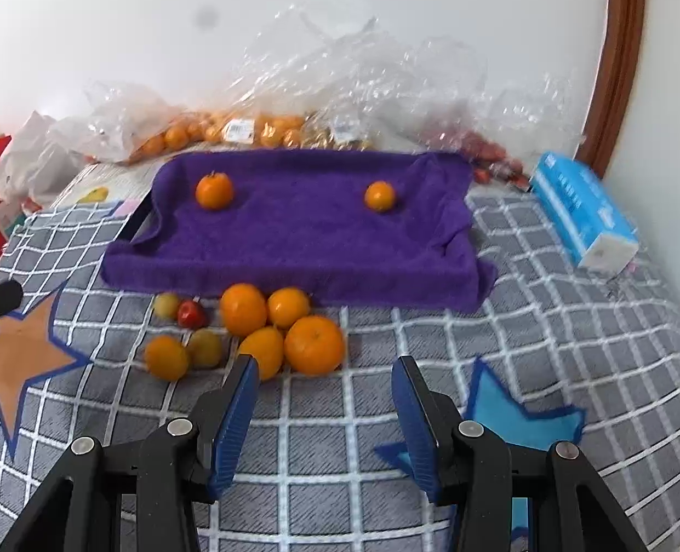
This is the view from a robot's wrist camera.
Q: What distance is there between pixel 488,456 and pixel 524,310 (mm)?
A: I'd say 234 mm.
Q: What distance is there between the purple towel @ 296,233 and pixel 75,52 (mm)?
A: I'd say 628 mm.
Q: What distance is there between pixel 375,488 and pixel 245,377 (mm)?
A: I'd say 133 mm.
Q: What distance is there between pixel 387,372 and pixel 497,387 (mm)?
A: I'd say 85 mm.
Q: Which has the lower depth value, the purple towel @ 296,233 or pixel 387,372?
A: Pretty sure it's pixel 387,372.
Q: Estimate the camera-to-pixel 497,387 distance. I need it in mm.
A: I'd estimate 221 mm.
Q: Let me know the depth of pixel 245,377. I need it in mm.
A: It's roughly 96 mm from the lens.
